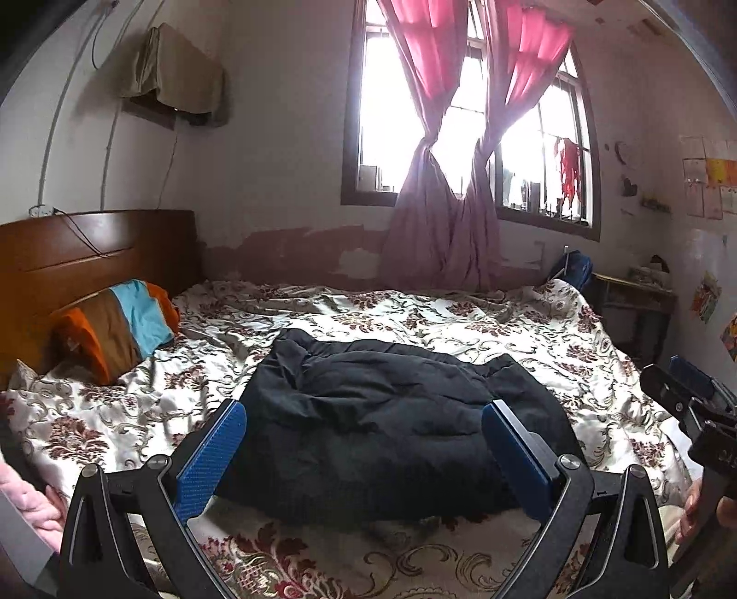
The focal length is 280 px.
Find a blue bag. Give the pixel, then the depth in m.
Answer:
(573, 269), 1.250 m

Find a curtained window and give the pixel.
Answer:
[460,138]

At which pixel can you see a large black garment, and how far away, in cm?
[382,414], 34.2 cm

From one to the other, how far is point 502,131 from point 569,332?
1147mm

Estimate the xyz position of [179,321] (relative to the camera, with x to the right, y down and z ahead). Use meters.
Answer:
(-0.684, 0.003, 0.901)

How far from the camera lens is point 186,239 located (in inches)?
48.67

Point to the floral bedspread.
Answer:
(460,318)

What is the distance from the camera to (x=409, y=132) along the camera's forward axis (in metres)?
1.299

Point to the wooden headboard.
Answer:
(92, 258)

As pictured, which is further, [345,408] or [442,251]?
[442,251]

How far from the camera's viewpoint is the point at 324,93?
118.2cm

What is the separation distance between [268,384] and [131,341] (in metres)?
0.616

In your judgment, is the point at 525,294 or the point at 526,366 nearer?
the point at 526,366

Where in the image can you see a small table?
(635,295)

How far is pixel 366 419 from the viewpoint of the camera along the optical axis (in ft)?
1.096

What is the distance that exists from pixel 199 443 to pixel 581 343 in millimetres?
1245

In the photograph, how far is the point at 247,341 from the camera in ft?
2.647

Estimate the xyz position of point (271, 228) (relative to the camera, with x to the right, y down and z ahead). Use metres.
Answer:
(-0.483, -0.491, 1.403)

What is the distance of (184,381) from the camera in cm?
59.4

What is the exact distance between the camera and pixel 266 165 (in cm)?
129.6

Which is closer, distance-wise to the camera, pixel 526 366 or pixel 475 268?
pixel 526 366

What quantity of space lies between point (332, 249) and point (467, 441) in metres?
1.279

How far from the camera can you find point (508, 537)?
0.811ft
